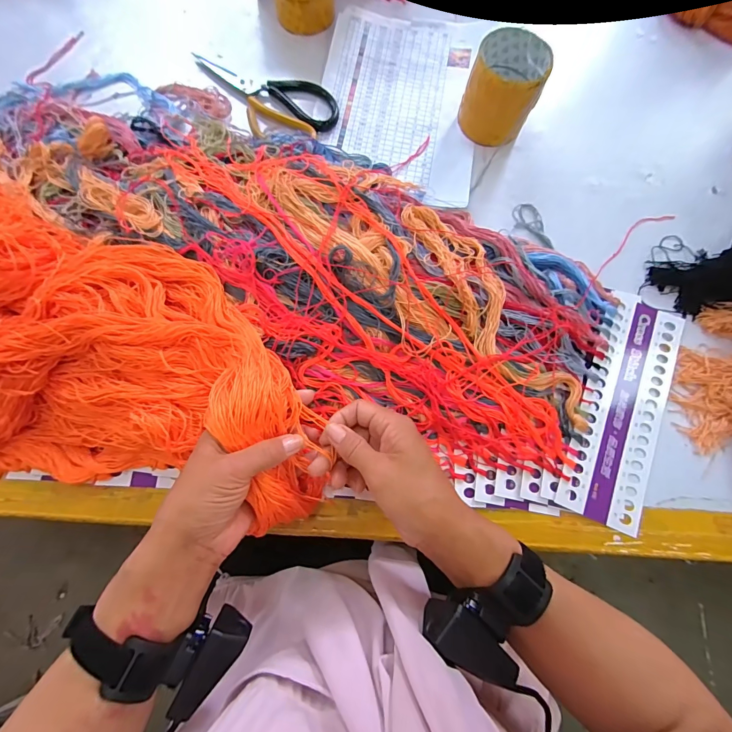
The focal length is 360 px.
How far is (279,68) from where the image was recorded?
488 millimetres

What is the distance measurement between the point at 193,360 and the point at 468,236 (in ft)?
1.044

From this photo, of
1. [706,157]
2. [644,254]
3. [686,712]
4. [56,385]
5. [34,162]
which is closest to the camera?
[686,712]

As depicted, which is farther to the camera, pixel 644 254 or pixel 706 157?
pixel 706 157

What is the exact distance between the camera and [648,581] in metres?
0.914

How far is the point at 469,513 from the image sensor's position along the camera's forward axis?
26.4 cm

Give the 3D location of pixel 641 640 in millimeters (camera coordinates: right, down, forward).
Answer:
(187, 186, 246)

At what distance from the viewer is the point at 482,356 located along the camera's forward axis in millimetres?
365

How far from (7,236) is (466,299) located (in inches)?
16.43

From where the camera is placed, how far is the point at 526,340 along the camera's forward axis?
0.379 metres

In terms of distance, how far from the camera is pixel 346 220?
0.405 m

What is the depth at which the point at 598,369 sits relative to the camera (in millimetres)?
382

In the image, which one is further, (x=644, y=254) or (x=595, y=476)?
(x=644, y=254)

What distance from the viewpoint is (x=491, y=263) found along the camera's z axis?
0.407 m

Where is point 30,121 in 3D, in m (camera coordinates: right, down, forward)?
(-0.395, -0.288, 0.425)

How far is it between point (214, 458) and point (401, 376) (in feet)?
0.608

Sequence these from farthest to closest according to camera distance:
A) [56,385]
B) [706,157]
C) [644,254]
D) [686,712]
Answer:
[706,157], [644,254], [56,385], [686,712]

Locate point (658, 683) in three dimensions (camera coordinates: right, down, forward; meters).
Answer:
(0.189, 0.205, 0.234)

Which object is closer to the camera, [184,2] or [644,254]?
[644,254]

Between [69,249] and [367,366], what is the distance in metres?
0.305

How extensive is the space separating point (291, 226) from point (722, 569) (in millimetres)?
1311

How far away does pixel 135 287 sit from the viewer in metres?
0.344

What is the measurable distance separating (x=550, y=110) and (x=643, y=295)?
28.2cm
